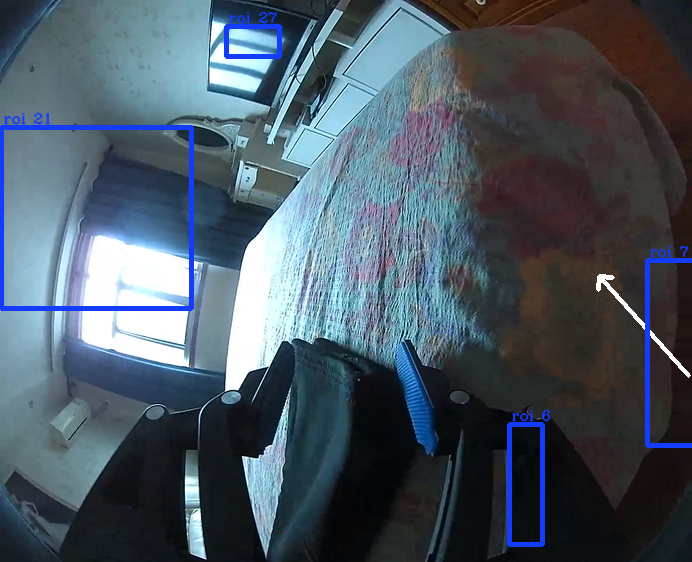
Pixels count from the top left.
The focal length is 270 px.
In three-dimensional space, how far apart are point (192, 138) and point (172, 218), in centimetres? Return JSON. {"result_cm": 94.6}
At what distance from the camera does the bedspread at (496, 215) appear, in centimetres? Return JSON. {"result_cm": 9.6}
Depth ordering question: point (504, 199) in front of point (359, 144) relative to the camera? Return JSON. {"result": true}
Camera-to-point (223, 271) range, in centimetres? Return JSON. {"result_cm": 291.2}
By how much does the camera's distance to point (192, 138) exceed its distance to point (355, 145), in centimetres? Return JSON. {"result_cm": 184.0}
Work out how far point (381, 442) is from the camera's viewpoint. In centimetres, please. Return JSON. {"result_cm": 11.0}
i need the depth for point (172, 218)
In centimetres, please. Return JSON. {"result_cm": 250.6}
